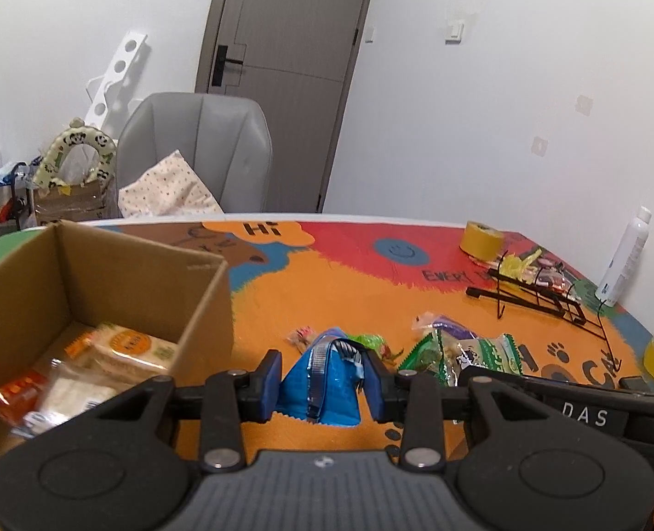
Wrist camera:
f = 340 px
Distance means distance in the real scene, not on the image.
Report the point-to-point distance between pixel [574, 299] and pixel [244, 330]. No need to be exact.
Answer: Close to 60 cm.
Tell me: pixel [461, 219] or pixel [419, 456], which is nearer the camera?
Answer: Pixel [419, 456], by the look of it.
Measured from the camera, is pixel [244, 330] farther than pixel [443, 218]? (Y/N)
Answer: N
